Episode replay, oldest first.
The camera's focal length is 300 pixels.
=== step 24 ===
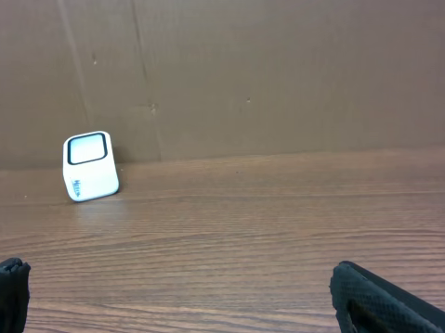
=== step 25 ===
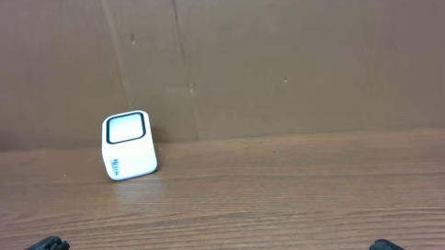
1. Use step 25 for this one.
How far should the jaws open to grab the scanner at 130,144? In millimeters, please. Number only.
90
